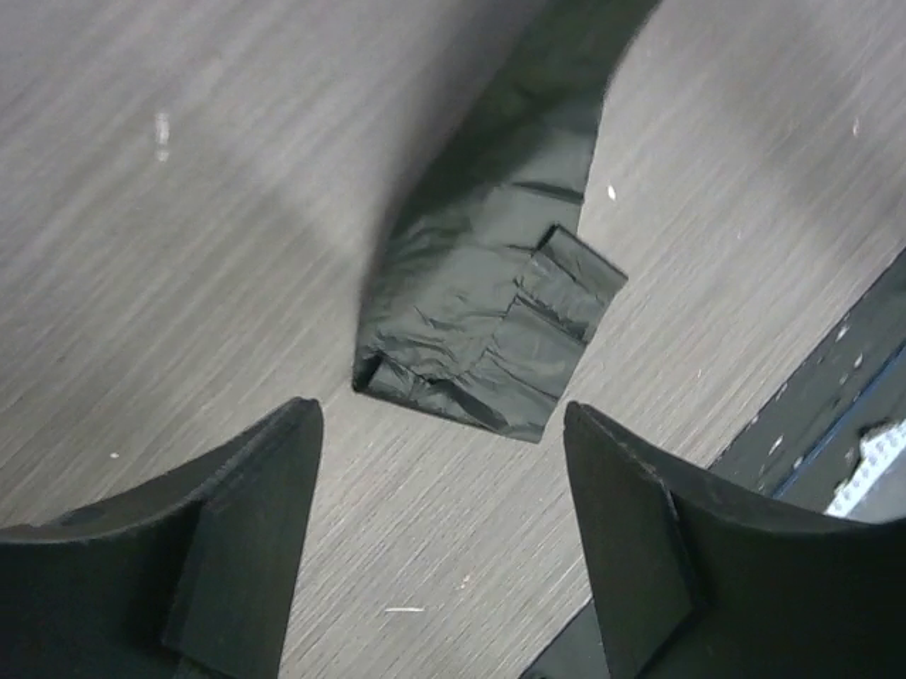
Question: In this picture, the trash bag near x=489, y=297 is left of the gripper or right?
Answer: right

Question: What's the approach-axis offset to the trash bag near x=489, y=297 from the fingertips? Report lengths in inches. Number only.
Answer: 5.6

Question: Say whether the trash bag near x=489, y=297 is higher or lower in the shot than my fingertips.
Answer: higher

